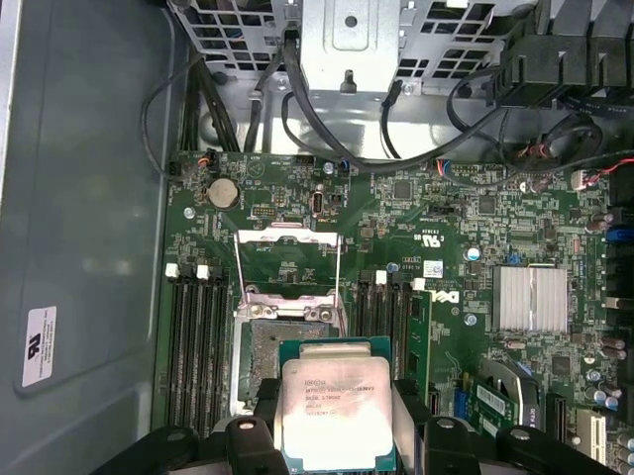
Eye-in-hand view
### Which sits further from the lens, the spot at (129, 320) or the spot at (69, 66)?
The spot at (129, 320)

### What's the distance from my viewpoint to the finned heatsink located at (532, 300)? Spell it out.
Twenty-five centimetres

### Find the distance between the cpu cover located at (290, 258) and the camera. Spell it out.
Twenty-seven centimetres

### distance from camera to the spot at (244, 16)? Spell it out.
Twenty-two centimetres

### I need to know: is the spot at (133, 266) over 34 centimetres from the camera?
No

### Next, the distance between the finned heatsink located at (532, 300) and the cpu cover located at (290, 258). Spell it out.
Sixteen centimetres

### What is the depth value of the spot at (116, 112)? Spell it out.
Twenty-one centimetres

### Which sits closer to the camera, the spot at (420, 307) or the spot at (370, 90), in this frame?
The spot at (370, 90)

